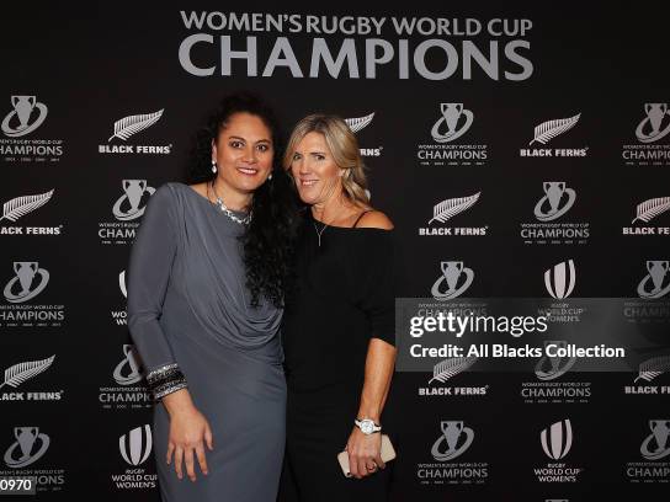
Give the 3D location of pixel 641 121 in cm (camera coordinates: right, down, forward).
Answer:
(177, -75, 345)

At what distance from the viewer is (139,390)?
324 cm

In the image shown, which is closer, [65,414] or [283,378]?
[283,378]

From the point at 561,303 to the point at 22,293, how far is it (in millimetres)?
2993

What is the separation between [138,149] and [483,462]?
2.61 m

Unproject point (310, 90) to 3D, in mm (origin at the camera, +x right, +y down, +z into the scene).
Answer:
(-134, -895, 3293)

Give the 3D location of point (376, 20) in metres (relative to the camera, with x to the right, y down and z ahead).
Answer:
(0.23, -1.30, 3.33)

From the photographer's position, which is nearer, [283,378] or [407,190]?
[283,378]

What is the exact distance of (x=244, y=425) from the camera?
5.87 feet

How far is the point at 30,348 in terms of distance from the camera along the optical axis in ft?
10.4

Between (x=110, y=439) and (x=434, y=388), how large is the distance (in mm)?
1815

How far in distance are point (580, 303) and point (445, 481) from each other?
128 cm

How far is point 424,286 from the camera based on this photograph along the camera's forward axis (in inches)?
132

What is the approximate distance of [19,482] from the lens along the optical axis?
3174mm

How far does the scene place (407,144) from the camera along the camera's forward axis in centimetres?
334

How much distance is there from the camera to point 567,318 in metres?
3.40

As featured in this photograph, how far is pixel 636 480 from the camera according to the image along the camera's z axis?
11.2 feet

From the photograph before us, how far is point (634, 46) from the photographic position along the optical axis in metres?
3.46

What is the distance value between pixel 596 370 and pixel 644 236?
82 cm

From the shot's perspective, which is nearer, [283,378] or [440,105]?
[283,378]

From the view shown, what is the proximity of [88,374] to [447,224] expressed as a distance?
215 cm
